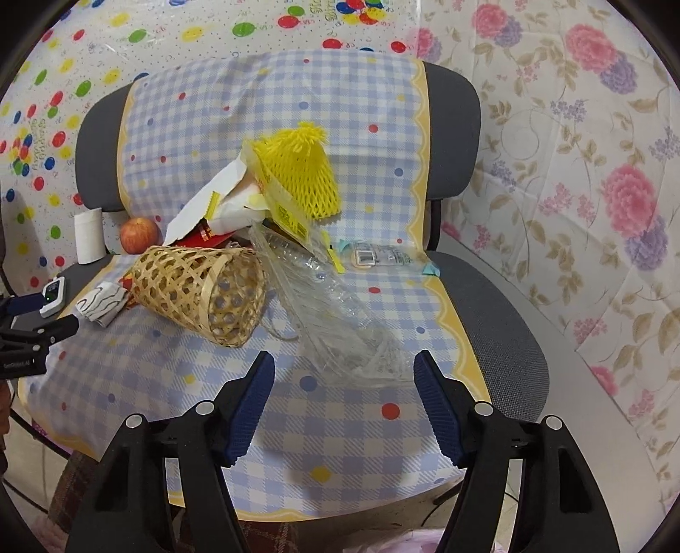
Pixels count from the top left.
**distance the point at (501, 208) and the point at (535, 146)
Answer in cm.**
15.7 cm

**camera to the point at (226, 438) distance pls
Answer in cm.**
6.0 cm

**What's the range from the camera to the point at (345, 443), in cm?**
17.6 cm

**The point at (388, 268) is how far from the camera, in cm?**
37.7 cm

**Is the point at (535, 146) further back in the scene than the point at (501, 208)? Reply YES or NO.**
NO

**Is it the case that the point at (443, 397) is closer to the camera than the point at (349, 130)? Reply YES or NO.**
YES

**Checking: how far is the point at (349, 130) from the point at (388, 268), in cm?**
23.0 cm

